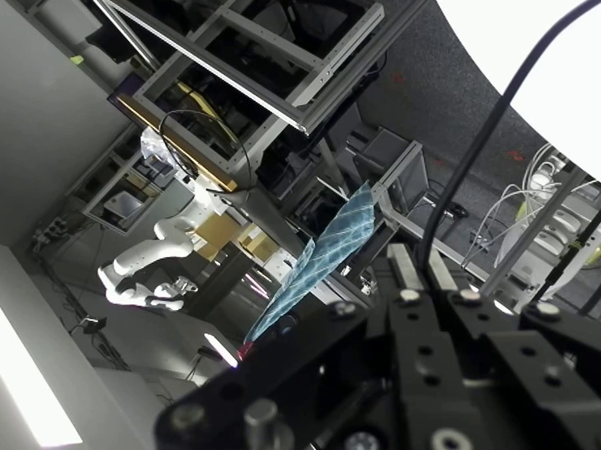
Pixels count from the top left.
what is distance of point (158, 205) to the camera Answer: The depth is 5.12 metres.
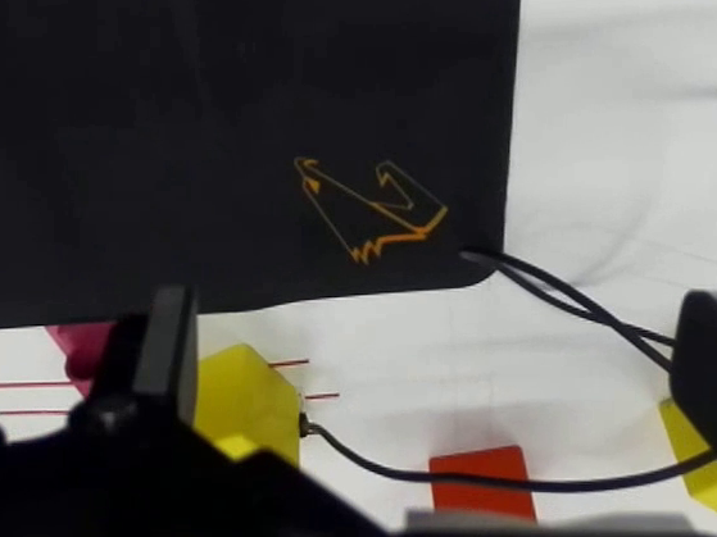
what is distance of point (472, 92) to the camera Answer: The depth is 0.33 metres.
